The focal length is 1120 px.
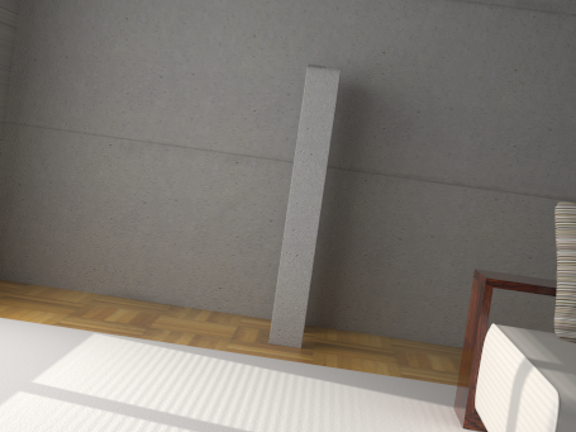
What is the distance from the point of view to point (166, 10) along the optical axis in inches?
299

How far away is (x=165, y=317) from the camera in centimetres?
716

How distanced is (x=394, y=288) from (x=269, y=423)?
9.68 feet

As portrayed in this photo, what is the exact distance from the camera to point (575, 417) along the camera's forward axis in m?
3.64

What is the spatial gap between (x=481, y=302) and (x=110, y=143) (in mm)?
3340

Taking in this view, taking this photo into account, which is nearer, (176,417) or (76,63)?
(176,417)

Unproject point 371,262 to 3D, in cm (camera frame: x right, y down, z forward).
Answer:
(57, 32, 764)

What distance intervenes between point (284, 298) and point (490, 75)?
2.15 metres

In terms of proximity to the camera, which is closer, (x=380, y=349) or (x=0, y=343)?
(x=0, y=343)

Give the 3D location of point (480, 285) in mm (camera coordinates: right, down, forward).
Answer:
(913, 331, 5351)

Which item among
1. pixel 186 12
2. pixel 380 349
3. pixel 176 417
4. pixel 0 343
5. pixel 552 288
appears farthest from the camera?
pixel 186 12

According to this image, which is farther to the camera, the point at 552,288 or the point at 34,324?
the point at 34,324

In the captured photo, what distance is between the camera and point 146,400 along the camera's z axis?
4.91m

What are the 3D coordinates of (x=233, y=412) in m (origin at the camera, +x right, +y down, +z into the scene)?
(-0.24, 0.87, 4.94)

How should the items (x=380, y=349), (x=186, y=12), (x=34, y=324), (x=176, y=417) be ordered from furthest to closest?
(x=186, y=12), (x=380, y=349), (x=34, y=324), (x=176, y=417)

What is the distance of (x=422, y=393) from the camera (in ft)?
19.5

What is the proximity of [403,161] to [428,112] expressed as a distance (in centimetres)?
37

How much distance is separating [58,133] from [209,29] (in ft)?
4.13

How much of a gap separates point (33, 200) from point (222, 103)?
1.47m

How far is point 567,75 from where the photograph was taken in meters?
7.52

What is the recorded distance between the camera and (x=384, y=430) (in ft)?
16.5

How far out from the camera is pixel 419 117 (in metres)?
7.57

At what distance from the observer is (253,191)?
7643 mm
